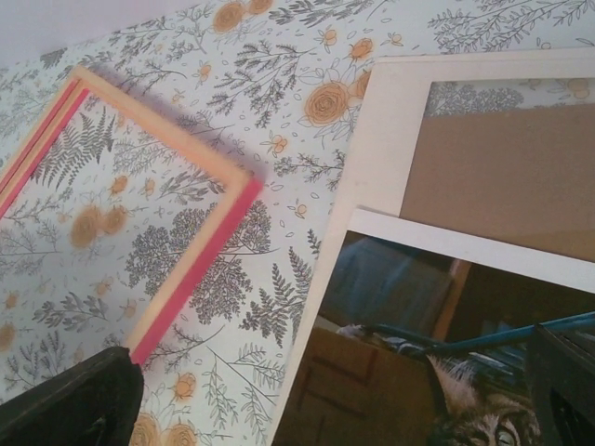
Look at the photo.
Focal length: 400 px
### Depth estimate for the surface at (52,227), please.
45.1 cm.

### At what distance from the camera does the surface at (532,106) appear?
25.2 cm.

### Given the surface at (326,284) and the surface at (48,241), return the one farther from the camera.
The surface at (48,241).

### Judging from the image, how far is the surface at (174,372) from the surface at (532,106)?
32.4 cm.

